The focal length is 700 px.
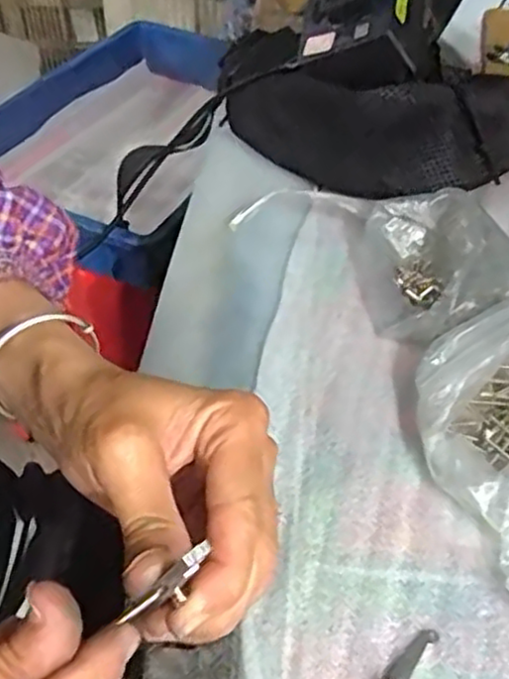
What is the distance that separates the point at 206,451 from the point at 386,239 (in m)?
0.280

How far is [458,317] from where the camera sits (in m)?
0.432

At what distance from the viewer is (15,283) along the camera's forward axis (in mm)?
331

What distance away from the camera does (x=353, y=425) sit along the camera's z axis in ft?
1.249

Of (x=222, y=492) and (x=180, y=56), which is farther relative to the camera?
(x=180, y=56)

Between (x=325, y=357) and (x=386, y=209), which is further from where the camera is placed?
(x=386, y=209)

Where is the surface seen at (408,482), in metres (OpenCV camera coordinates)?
(0.080, 0.074, 0.358)

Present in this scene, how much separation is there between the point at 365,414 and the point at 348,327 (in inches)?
2.93

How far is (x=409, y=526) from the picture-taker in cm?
34.0

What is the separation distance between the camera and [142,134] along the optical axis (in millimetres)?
1020

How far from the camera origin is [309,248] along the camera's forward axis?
0.490 metres

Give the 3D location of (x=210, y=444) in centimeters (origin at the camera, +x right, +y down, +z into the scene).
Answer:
(-1.5, 3.7, 24.5)

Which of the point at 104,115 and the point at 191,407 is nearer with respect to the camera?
the point at 191,407

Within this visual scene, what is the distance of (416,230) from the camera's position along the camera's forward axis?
19.07 inches

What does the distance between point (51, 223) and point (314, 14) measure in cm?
27.3

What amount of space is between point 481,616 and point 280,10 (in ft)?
2.335

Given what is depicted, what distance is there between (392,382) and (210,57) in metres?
0.692

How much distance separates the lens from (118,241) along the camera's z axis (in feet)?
2.114

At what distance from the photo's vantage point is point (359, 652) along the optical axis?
0.976ft

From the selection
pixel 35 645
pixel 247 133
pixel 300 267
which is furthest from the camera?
pixel 247 133

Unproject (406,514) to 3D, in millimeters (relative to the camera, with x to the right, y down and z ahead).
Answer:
(76, 88, 345)

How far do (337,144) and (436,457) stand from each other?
0.290m

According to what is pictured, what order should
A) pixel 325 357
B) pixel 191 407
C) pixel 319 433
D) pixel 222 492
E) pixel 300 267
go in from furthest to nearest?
pixel 300 267 > pixel 325 357 > pixel 319 433 > pixel 191 407 > pixel 222 492
